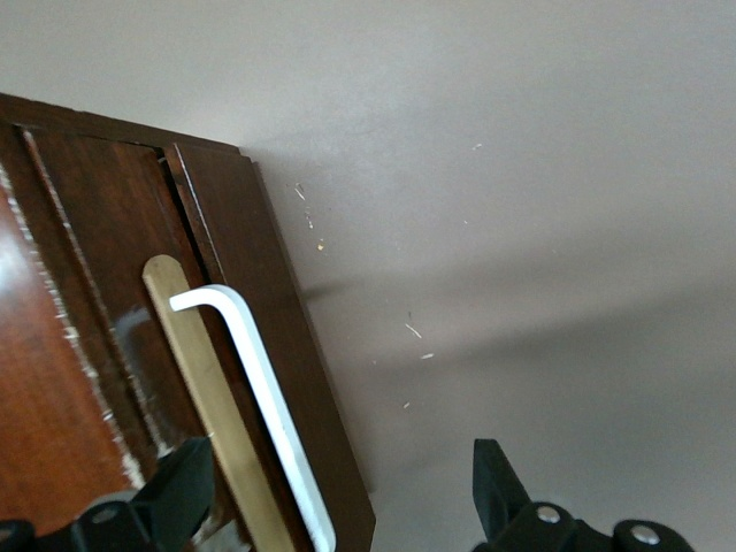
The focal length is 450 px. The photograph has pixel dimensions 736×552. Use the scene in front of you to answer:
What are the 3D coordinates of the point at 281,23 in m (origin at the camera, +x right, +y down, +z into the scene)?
(-0.067, -0.192, 0.330)

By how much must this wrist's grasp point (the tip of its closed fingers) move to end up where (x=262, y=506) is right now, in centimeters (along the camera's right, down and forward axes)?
(-4.3, 4.7, 5.1)

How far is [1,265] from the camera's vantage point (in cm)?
15.8

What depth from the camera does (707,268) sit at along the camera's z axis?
0.319 meters

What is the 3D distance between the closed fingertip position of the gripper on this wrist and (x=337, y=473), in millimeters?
188

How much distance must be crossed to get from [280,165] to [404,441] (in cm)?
25.2

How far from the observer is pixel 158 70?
1.149ft

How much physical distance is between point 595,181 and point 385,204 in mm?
153

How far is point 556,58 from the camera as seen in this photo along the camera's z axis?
0.307 m

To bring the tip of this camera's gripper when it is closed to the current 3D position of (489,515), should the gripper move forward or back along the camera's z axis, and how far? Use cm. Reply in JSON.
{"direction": "back", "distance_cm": 3.6}

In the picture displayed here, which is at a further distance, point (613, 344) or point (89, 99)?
point (89, 99)

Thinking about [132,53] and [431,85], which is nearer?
[431,85]

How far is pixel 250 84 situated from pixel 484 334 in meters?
0.267

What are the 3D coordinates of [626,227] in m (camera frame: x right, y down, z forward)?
(0.185, -0.039, 0.322)

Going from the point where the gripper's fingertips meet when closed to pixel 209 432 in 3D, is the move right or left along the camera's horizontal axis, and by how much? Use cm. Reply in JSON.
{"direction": "left", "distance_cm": 6.4}

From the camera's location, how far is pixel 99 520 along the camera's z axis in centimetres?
10.2

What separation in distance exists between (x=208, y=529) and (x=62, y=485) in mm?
60

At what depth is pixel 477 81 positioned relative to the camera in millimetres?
318

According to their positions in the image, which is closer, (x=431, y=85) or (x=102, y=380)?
(x=102, y=380)

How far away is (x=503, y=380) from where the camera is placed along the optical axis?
359 mm

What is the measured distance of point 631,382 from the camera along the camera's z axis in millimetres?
343

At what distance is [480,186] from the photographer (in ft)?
1.089

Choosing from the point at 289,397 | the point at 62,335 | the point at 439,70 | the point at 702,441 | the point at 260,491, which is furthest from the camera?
the point at 702,441

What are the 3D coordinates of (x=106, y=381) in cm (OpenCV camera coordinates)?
(-10.1, 3.8, 16.8)

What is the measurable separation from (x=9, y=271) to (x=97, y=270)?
0.027 m

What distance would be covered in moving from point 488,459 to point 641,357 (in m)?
0.269

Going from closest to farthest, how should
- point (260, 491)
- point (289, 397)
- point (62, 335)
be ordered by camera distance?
point (62, 335) → point (260, 491) → point (289, 397)
